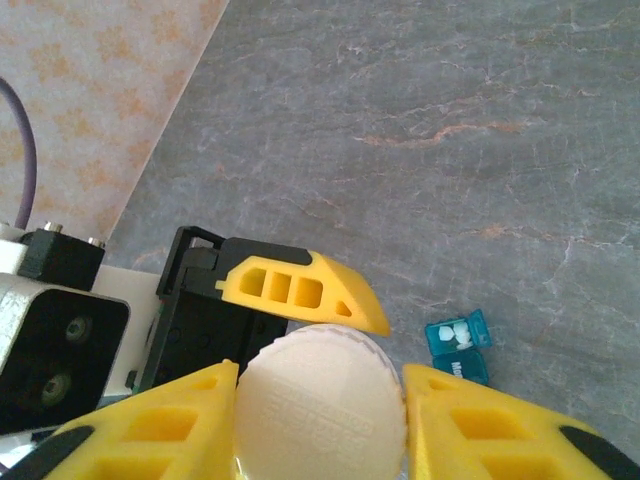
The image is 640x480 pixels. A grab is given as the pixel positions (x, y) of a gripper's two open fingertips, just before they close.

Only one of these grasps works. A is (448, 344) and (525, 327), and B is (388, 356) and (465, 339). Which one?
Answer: A

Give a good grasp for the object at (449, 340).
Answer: [[431, 379], [490, 296]]

